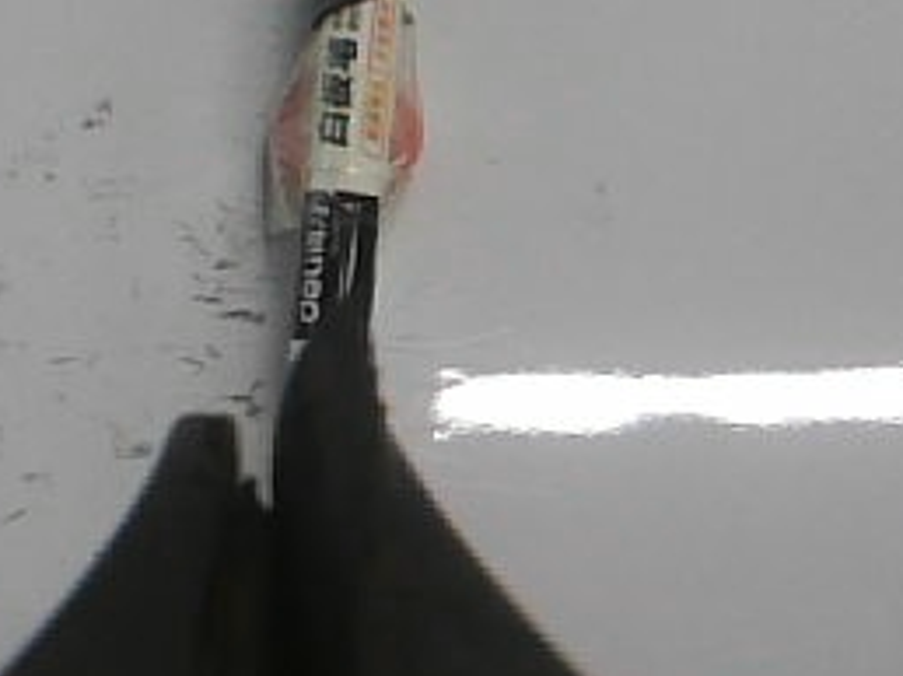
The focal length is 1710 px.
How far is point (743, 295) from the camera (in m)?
0.336
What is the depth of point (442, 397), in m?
0.333
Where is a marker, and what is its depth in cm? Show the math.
Pixel: (348, 117)
Endpoints: (294, 69), (413, 74)
Apparent span = √((413 - 294)² + (74 - 69)²) = 119 px
Real span ≈ 2.3 cm
Depth = focal length · real span / apparent span = 1710 · 2.3 / 119 = 33.1 cm
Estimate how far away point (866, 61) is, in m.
0.345
